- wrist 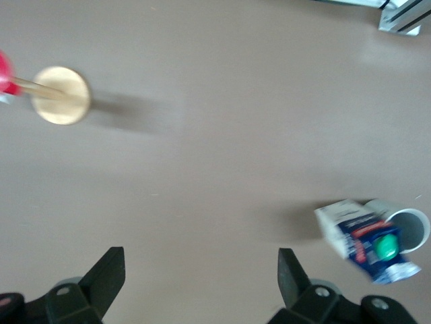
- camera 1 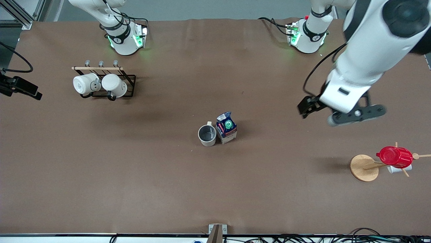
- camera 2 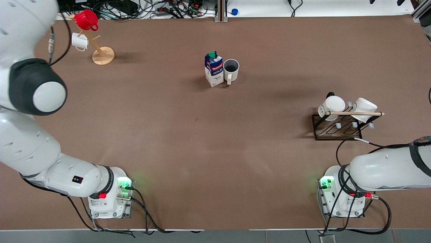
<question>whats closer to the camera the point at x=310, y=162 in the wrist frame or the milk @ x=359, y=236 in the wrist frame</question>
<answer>The milk @ x=359, y=236 in the wrist frame</answer>
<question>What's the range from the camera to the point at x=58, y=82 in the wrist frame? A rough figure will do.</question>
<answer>56 cm</answer>
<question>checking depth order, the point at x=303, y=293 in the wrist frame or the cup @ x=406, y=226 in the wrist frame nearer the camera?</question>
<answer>The point at x=303, y=293 in the wrist frame</answer>
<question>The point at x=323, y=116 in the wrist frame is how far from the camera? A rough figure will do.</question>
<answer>56 cm</answer>
